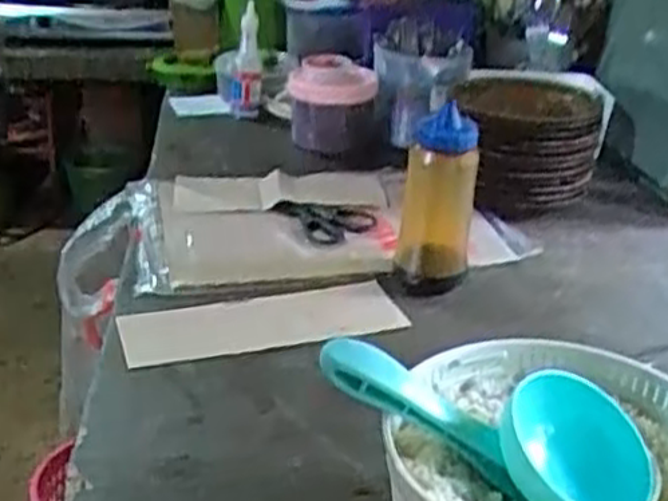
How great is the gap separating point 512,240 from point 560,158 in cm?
13.3

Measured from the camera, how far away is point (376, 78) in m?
1.31

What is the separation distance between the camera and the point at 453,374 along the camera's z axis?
0.59 metres

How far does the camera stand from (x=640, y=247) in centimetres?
102.9

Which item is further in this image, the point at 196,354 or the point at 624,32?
the point at 624,32

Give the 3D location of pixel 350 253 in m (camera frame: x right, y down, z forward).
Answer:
(0.018, 0.004, 0.977)

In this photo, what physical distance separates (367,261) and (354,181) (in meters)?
0.24

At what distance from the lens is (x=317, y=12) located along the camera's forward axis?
152.7 cm

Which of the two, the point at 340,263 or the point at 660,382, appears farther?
the point at 340,263

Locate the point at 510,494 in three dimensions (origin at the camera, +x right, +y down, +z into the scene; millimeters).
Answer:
(107, 147, 532)

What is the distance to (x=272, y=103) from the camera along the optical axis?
1.40m

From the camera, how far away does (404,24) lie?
1.31 m

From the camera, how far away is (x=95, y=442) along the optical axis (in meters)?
0.68

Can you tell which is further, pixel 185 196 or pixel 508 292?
pixel 185 196

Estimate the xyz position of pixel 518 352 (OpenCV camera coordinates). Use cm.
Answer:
(12.6, 7.0, 60.3)

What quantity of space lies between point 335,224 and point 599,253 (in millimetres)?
302

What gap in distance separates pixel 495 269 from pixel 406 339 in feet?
0.51

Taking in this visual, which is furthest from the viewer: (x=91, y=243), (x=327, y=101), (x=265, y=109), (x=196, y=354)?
(x=91, y=243)

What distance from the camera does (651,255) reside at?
1004 millimetres

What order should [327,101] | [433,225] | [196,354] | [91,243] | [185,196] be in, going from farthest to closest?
[91,243]
[327,101]
[185,196]
[433,225]
[196,354]

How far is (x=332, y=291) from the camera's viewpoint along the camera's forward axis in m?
0.90

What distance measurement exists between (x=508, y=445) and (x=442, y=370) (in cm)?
8.7

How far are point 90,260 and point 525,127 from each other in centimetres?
103.2
